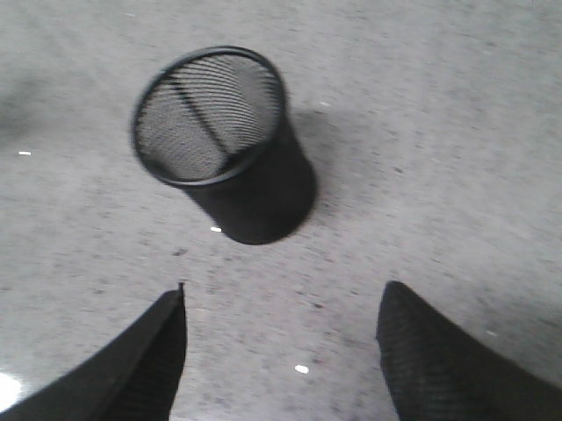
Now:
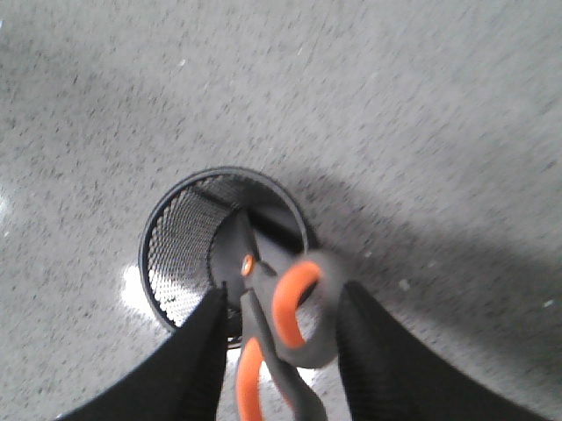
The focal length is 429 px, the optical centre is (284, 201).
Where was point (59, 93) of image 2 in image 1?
[61, 120]
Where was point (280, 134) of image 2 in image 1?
hidden
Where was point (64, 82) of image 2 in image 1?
[65, 111]
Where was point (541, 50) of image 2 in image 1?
out of view
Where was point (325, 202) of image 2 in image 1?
[309, 130]
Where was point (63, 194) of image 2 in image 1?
[67, 195]
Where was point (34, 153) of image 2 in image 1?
[40, 171]
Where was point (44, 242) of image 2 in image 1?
[50, 240]
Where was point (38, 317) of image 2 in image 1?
[46, 311]
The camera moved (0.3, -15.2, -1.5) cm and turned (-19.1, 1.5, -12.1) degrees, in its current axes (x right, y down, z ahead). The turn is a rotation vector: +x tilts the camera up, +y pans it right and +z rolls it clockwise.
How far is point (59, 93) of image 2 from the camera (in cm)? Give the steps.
Match in image 1: (61, 120)
Lens distortion: small
Without the rotation = (61, 120) rotated by (19.1, -1.5, 12.1) degrees = (53, -104)
Shift in y = -104 - 93 = -197 px
Pixels from centre = -104 - 201 = -305 px
Depth = (focal length * move down - pixels from centre * move ahead) / shift = (429 * (-15.2) - (-305) * (-1.5)) / (-197) = (-6520.8 - 457.5) / (-197) = -6978.3 / (-197) = 35.4 cm
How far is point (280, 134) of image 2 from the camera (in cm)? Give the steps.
Match in image 1: hidden, so can't triangulate
Depth: about 31.8 cm
